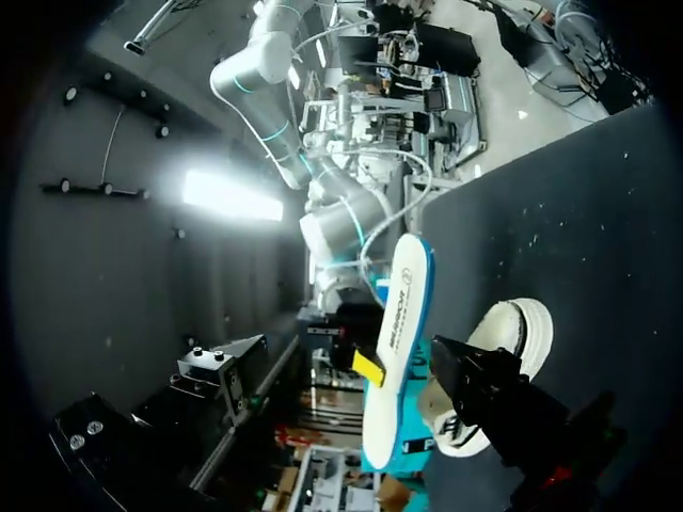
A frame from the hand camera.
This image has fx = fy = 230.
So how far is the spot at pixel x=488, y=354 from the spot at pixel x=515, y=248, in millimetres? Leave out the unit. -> 222
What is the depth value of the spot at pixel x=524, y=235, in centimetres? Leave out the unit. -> 20.3
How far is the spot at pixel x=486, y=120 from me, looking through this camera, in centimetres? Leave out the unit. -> 127.2
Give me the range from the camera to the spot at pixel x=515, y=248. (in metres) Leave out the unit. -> 0.221
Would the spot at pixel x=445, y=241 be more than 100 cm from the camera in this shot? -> nope
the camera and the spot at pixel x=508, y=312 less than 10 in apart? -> yep
